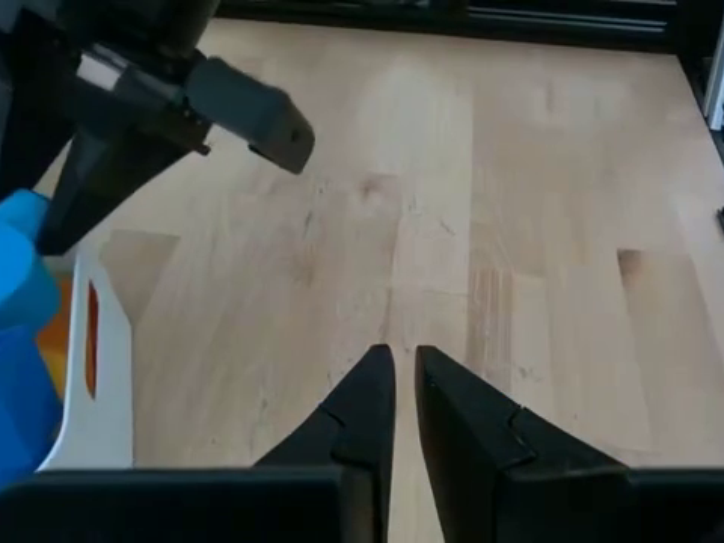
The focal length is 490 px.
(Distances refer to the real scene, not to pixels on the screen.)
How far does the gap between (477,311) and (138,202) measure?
0.239 meters

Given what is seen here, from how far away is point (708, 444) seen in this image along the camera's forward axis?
239 millimetres

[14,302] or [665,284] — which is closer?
[14,302]

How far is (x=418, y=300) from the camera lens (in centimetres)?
28.9

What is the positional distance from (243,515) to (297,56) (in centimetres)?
46.6

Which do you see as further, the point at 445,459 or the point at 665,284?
the point at 665,284

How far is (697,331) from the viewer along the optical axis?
277mm

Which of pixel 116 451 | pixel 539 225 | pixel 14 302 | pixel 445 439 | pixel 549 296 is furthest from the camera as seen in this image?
pixel 539 225

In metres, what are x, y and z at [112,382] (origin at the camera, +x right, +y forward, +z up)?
(-0.115, 0.223, -0.051)

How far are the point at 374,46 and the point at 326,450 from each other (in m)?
0.459

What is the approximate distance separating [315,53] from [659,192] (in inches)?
12.17

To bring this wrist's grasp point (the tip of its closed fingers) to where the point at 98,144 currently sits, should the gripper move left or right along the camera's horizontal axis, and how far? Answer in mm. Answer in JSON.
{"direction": "left", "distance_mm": 109}

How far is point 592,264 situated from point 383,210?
137mm

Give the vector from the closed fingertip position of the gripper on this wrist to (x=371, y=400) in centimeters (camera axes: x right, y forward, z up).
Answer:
(-0.7, -3.2, 0.0)

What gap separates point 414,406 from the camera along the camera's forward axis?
0.817 ft

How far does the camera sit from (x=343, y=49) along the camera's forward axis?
45.5 centimetres

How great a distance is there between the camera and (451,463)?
79mm

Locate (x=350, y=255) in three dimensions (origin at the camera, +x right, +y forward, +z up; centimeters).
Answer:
(-0.7, 30.9, 1.0)

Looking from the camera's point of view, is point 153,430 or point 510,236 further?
point 510,236

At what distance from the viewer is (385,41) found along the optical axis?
46.2 centimetres

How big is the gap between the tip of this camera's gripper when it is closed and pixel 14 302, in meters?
0.152

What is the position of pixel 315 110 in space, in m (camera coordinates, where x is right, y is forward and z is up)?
(-0.037, 0.399, 0.131)

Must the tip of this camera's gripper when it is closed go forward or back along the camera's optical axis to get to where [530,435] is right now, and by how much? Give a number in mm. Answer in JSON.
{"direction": "back", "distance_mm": 44}

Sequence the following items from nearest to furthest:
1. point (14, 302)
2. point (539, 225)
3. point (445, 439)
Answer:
point (445, 439) → point (14, 302) → point (539, 225)

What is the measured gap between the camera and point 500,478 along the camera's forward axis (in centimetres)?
6.0

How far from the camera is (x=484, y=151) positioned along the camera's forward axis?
370mm
